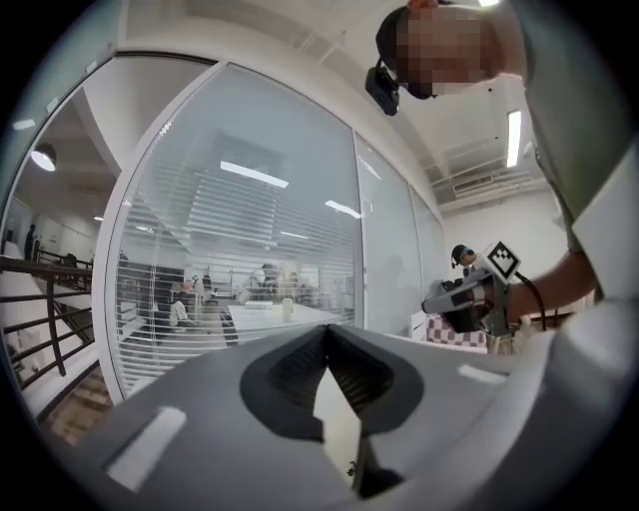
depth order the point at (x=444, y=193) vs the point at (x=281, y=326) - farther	point at (x=444, y=193)
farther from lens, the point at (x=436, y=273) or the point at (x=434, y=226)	point at (x=434, y=226)
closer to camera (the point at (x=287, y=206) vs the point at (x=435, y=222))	point at (x=287, y=206)
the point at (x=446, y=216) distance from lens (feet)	10
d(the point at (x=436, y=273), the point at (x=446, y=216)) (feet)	7
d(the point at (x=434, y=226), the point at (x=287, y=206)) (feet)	10
